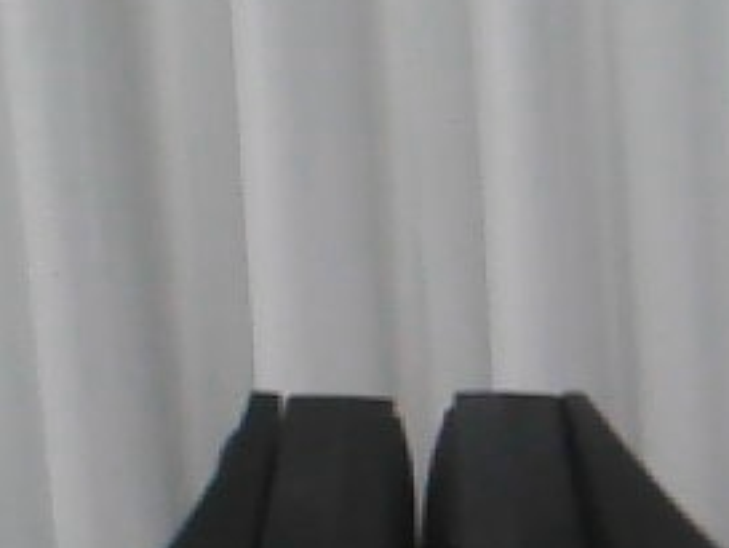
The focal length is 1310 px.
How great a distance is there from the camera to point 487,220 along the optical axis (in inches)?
28.04

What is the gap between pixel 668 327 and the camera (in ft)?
2.454

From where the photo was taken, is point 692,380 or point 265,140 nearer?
point 265,140

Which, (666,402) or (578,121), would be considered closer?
(578,121)

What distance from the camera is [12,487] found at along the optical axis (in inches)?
30.44

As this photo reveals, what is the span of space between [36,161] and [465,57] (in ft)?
0.773

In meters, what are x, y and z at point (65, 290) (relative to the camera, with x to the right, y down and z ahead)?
(-0.161, 0.008, 0.717)

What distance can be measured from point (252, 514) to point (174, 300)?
66.5cm

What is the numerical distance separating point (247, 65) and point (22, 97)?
11.9cm

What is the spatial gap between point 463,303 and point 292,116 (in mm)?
148

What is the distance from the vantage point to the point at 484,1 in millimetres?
684

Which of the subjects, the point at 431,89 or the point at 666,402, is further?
the point at 666,402

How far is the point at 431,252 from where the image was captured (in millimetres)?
742

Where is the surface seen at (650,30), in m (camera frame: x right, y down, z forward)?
(0.153, -0.130, 0.689)

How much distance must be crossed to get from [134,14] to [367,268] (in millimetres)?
187

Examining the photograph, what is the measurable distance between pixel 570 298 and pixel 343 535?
63.7 centimetres

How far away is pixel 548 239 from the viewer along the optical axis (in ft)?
2.323

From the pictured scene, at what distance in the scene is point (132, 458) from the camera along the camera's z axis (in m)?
0.753

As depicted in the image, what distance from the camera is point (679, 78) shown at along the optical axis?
0.695 meters

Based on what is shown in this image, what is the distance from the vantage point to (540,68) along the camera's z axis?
0.689 meters

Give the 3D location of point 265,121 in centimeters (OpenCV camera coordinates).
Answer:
(-5.2, -8.1, 69.2)
